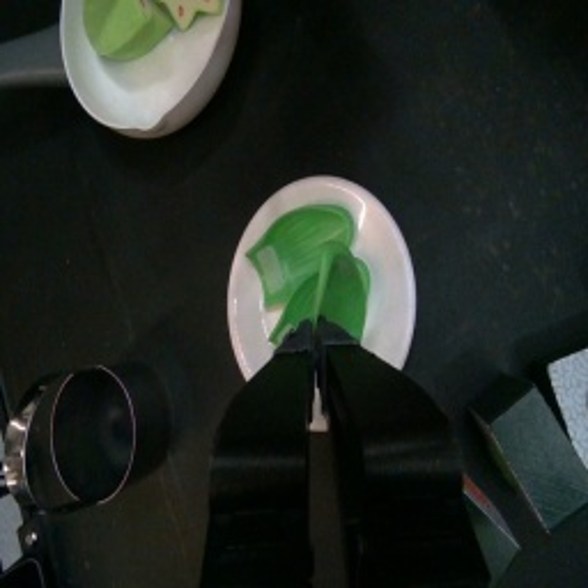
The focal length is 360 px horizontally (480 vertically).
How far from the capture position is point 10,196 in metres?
0.268

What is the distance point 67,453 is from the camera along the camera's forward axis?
0.179 meters

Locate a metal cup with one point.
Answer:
(81, 426)

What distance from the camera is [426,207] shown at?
18.9cm

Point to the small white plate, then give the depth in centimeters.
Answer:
(380, 230), 18.7 centimeters

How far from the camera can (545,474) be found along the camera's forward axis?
0.468 feet

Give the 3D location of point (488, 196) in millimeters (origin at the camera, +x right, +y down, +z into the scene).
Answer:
(98, -36, 182)

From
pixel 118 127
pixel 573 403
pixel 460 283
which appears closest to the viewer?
pixel 573 403

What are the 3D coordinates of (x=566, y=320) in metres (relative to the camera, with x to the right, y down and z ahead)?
(0.127, 0.010, 0.168)

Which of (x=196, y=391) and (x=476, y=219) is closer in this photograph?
(x=476, y=219)

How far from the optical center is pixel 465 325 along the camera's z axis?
7.04 inches

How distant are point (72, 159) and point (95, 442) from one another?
0.499ft

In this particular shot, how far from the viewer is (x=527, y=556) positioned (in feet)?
0.534

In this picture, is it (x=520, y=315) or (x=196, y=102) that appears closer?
(x=520, y=315)

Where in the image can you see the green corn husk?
(311, 276)

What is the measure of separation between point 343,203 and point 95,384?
156mm

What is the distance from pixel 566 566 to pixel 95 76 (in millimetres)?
328

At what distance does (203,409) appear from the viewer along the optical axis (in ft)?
0.693

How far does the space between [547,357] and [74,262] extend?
284 millimetres

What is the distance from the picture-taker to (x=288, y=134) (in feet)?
0.703
